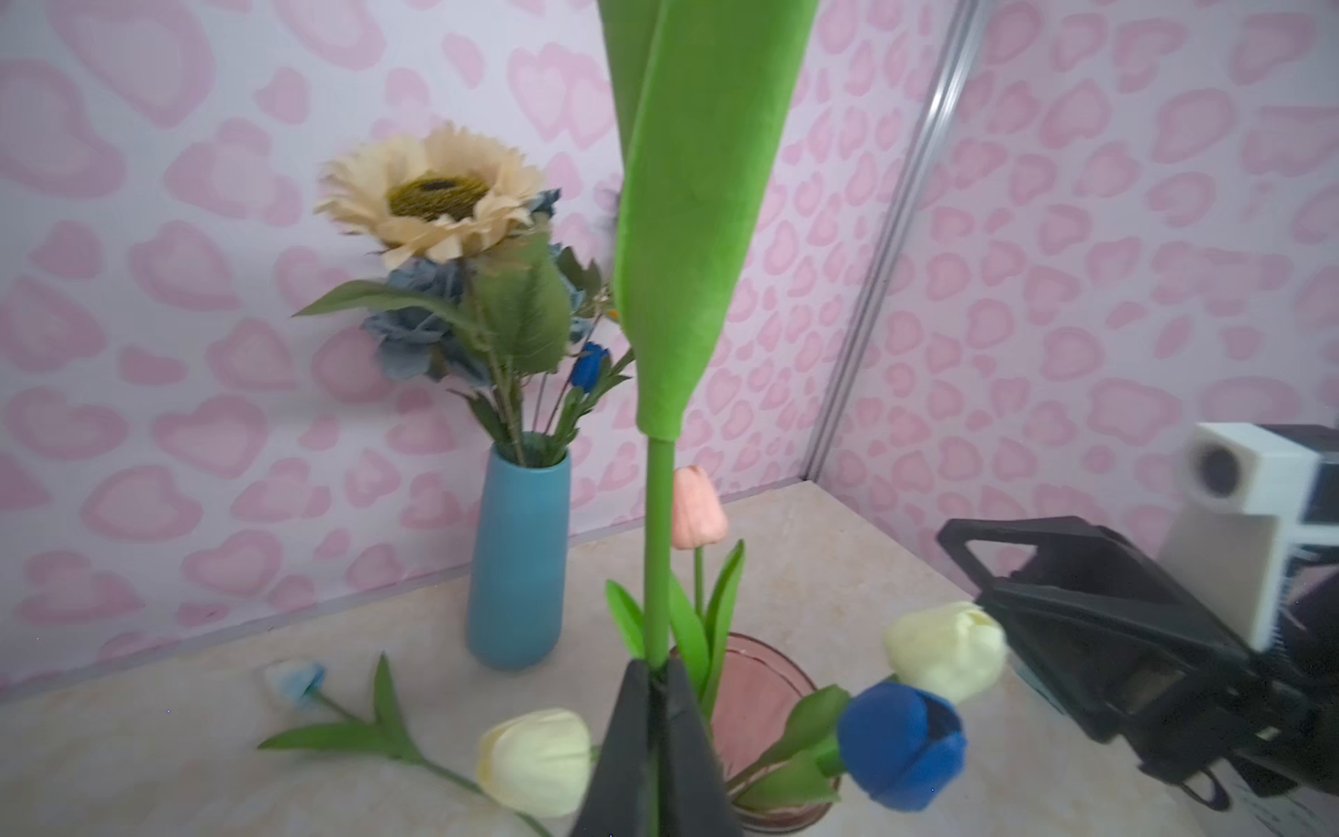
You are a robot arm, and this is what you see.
### Real dimensions only: which is smaller, the blue vase or the cream tulip at x=946, y=646?
cream tulip

### Which direction on screen, down or up, brings the cream tulip at x=946, y=646 to the sunflower?
up

### Does the sunflower need to move down or up in the image so that it reaches the blue vase?
down

### From the camera's view, does the dark blue tulip at x=899, y=727 sit to the right or to the left of the sunflower?
right

